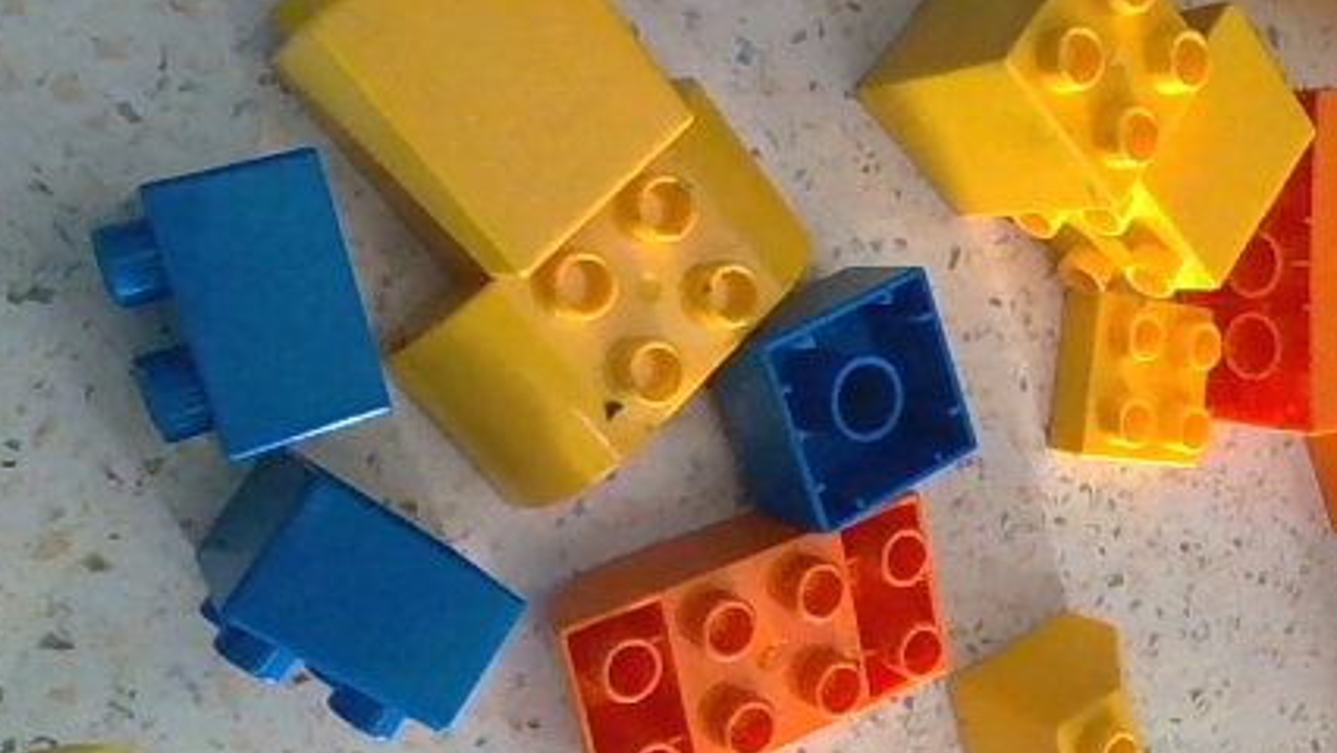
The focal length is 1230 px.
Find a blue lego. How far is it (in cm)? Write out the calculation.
Location: (240, 243)
Opposite edges: (195, 174), (286, 445)
Apparent span = sqrt((286 - 195)^2 + (445 - 174)^2) = 286 px
Physical span ≈ 3.1 cm
Distance = focal length * physical span / apparent span = 1230 * 3.1 / 286 = 13.3 cm
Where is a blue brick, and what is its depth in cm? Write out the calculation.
Location: (839, 396)
Opposite edges: (733, 438), (949, 361)
Apparent span = sqrt((949 - 733)^2 + (438 - 361)^2) = 229 px
Physical span ≈ 3.6 cm
Distance = focal length * physical span / apparent span = 1230 * 3.6 / 229 = 19.3 cm
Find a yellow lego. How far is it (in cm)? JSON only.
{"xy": [1040, 710], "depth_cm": 20.9}
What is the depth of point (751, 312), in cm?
17.5
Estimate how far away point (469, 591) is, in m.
0.149
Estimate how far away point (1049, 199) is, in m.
0.198
